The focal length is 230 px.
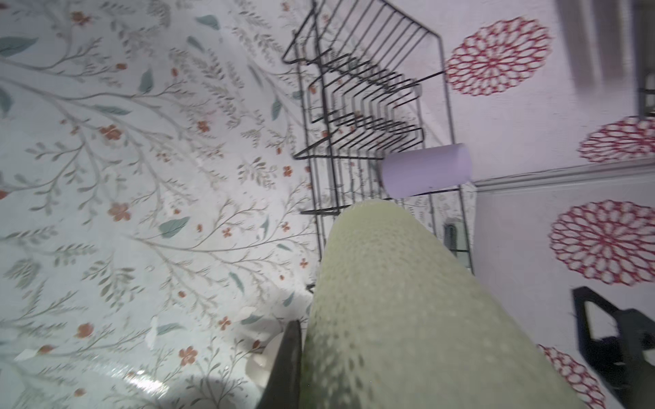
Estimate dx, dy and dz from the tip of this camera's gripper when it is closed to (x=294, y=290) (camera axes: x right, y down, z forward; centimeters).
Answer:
(-2.0, 7.3, 25.1)

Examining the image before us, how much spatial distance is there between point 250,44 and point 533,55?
54.7cm

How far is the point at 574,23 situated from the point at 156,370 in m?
0.782

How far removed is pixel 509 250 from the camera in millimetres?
729

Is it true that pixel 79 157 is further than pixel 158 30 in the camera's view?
No

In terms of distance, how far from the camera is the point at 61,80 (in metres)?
0.215

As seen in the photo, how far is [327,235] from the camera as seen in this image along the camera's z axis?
38.8cm

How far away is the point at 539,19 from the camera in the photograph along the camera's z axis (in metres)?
0.404

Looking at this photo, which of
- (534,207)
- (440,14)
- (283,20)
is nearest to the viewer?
(283,20)

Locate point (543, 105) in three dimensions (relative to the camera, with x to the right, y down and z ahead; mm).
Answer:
(550, -212, 534)

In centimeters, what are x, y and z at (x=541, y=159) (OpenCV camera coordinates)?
(69.1, -11.9, 67.5)

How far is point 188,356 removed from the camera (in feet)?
0.845

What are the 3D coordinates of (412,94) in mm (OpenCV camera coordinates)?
(272, -266, 598)

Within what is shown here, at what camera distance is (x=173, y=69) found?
0.271 metres

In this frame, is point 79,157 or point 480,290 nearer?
point 480,290

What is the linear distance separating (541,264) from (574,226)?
127mm

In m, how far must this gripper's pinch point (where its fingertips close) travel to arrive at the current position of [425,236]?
0.062

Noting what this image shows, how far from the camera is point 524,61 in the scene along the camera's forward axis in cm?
46.7

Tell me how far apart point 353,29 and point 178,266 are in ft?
1.672

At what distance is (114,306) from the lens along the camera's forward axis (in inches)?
8.83

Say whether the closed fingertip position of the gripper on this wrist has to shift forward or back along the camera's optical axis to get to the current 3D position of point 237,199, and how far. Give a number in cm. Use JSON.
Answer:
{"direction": "forward", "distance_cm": 21.0}

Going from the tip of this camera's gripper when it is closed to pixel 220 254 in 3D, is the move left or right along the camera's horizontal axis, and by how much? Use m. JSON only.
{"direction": "left", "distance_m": 0.109}

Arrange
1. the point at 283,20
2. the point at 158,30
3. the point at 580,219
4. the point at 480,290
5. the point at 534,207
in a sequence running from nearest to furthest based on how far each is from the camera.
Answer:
the point at 480,290 < the point at 158,30 < the point at 283,20 < the point at 580,219 < the point at 534,207

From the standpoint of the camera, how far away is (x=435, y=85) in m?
0.569

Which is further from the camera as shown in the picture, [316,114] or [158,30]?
[316,114]

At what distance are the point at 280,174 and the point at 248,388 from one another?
27.1cm

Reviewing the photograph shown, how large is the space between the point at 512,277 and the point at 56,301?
992 mm
